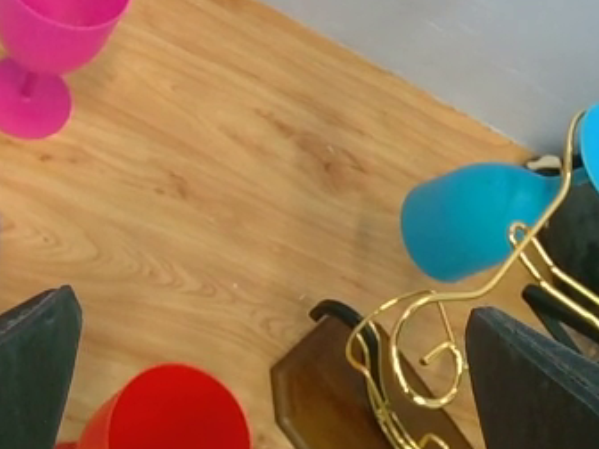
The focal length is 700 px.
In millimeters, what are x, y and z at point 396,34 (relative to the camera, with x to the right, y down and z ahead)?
(101, -198, 733)

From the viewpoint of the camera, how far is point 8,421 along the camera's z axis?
4.32 inches

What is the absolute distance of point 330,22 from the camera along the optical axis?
734mm

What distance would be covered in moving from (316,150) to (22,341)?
58.7cm

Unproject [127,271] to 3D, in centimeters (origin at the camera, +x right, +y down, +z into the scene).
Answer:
(-13.8, 3.8, 55.3)

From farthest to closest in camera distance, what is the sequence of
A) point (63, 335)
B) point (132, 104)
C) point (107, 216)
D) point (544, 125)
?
point (544, 125), point (132, 104), point (107, 216), point (63, 335)

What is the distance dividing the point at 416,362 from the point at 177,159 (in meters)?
0.291

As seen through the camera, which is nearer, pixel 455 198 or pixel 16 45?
pixel 16 45

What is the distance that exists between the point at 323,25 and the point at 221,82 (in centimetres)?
14.5

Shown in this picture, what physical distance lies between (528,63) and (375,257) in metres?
0.265

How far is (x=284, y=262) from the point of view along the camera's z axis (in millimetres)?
628

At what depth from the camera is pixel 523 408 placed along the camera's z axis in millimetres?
115

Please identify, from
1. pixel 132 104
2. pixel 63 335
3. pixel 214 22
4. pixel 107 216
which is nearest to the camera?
pixel 63 335

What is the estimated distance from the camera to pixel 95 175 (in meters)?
0.568

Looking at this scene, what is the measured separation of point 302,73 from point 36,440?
2.060 ft

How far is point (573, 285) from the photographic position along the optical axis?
390mm

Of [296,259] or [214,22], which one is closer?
[296,259]

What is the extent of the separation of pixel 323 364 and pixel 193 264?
0.139 meters

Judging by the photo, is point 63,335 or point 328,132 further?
point 328,132

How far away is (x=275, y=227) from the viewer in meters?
0.636

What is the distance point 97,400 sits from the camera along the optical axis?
0.507 metres

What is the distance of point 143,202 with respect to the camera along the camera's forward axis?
0.582 metres

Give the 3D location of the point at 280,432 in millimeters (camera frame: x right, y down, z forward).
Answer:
(-16, 170, 569)
